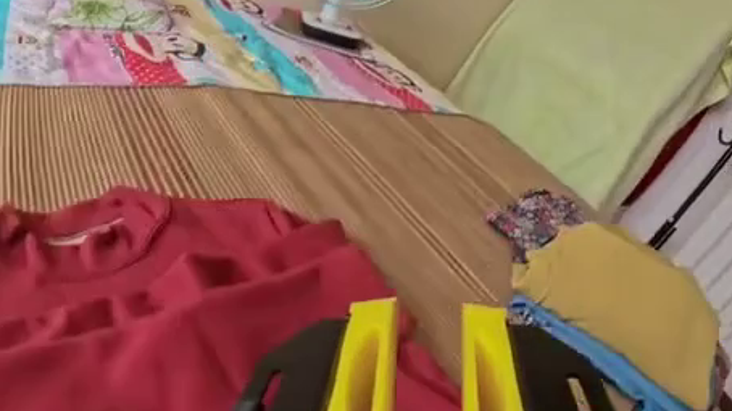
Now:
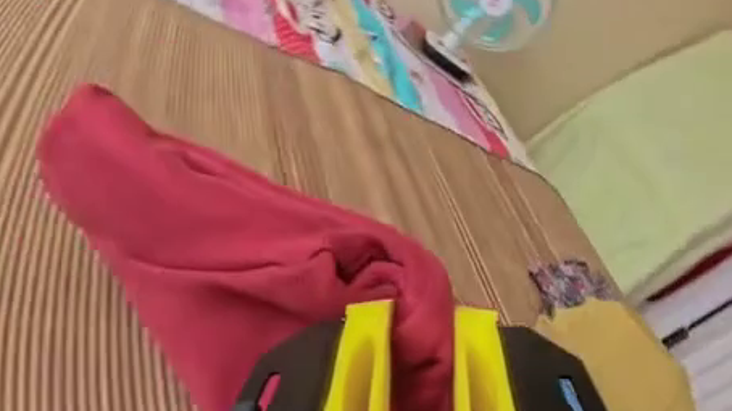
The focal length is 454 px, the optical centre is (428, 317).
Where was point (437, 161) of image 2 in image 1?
[346, 139]
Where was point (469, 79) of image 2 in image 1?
[363, 45]
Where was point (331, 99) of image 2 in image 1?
[206, 115]
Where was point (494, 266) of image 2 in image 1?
[443, 227]
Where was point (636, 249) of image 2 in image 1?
[593, 157]
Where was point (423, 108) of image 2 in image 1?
[317, 90]
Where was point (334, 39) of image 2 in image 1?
[198, 54]
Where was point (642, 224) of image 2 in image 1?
[591, 131]
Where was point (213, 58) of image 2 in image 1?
[60, 124]
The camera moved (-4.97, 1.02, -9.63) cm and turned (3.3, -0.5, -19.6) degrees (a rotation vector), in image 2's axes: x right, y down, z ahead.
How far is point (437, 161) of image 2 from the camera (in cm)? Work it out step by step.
Same point in image 1: (346, 139)
Lens distortion: too large to triangulate
Estimated depth ≈ 86.7 cm
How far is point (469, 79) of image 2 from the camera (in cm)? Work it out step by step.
Same point in image 1: (363, 45)
Lens distortion: too large to triangulate
Estimated depth ≈ 144.0 cm
